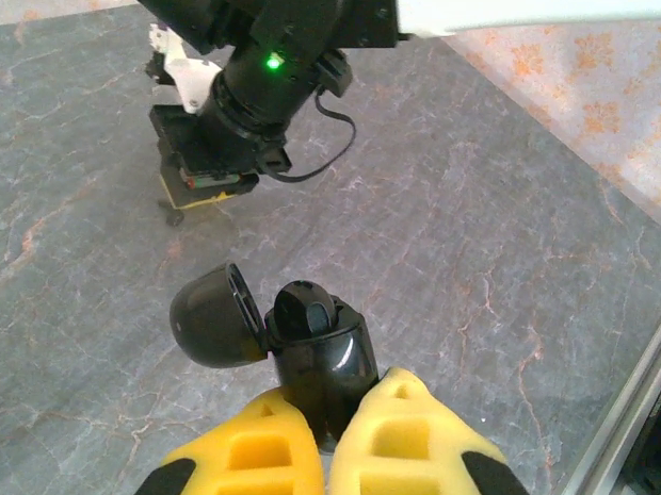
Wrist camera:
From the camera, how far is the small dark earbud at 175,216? about 0.385 m
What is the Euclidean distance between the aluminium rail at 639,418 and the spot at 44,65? about 0.705 m
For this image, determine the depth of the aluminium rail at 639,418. about 0.407 m
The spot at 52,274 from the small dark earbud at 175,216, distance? about 0.109 m
